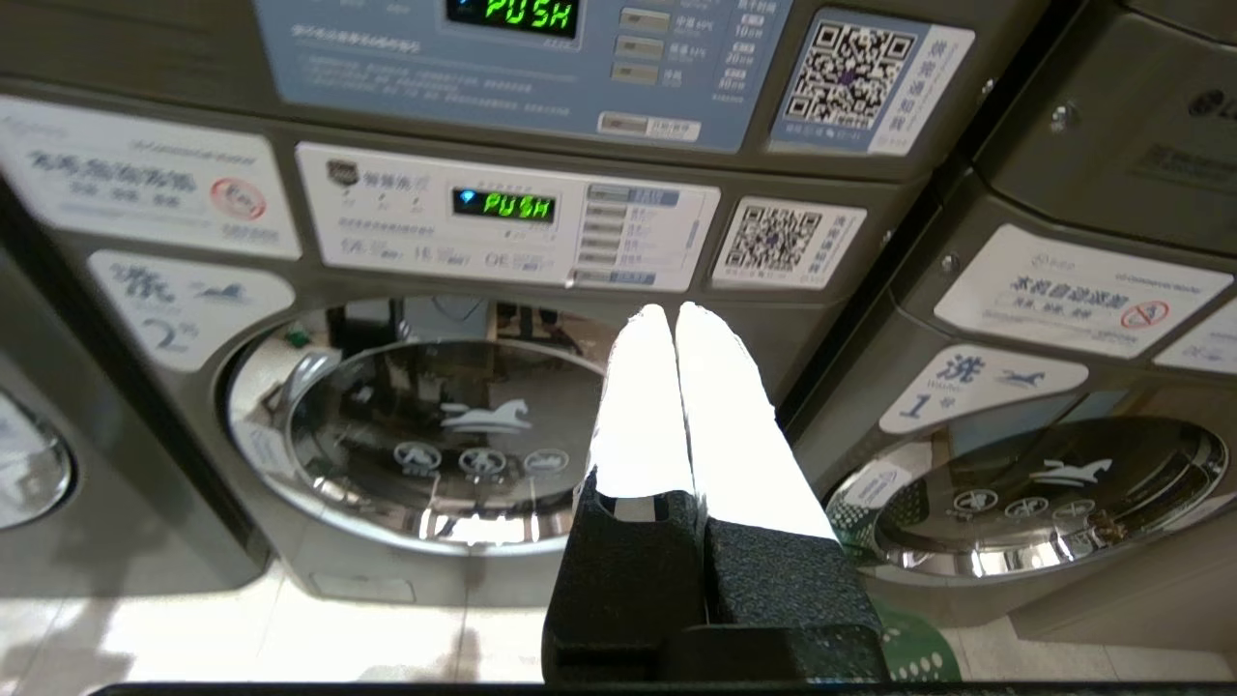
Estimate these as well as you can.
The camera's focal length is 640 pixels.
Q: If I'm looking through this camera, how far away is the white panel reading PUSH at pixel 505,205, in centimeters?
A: 43.6 centimeters.
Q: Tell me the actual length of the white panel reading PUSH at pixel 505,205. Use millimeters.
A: 276 millimeters.
